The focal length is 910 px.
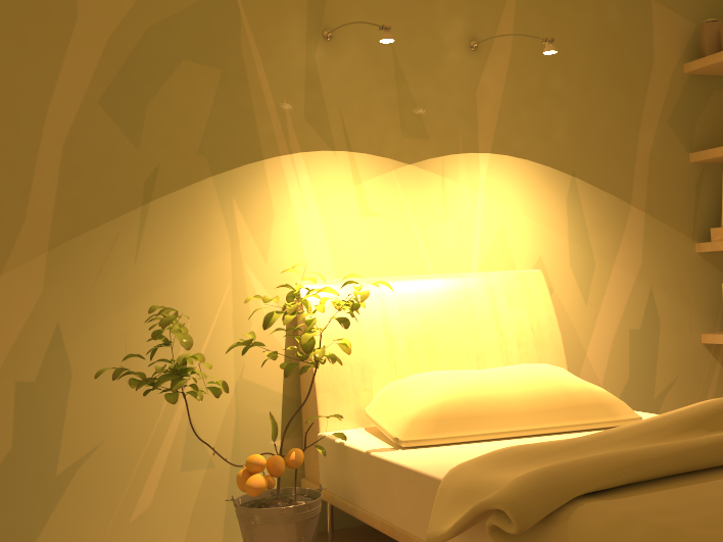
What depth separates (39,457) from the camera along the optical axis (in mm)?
2884

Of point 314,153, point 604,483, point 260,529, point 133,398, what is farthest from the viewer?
point 314,153

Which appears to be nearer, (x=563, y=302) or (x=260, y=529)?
(x=260, y=529)

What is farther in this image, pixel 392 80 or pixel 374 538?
pixel 392 80

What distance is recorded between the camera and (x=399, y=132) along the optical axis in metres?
3.42

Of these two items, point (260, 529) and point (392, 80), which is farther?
point (392, 80)

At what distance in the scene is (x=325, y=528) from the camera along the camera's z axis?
324cm

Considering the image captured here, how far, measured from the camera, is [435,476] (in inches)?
88.4

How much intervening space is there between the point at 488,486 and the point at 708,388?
2.35 meters

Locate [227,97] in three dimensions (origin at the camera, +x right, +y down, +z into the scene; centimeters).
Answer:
(-47, -61, 316)

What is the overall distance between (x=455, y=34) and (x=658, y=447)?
211 cm

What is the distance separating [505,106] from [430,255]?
2.29 feet

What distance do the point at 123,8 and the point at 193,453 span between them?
1.51 meters

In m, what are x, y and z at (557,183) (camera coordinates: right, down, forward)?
(0.80, -0.36, 3.69)

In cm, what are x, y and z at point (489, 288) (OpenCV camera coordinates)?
(49, 7, 344)

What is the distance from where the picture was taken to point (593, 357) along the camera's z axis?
372 centimetres

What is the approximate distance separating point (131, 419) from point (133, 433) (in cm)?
5

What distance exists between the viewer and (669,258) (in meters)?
3.90

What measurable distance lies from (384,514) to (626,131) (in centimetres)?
212

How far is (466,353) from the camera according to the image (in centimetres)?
329

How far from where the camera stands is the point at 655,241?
12.7ft

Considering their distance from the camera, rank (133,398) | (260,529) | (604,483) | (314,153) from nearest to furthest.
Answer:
(604,483)
(260,529)
(133,398)
(314,153)

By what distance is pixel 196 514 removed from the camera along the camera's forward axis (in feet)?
10.1
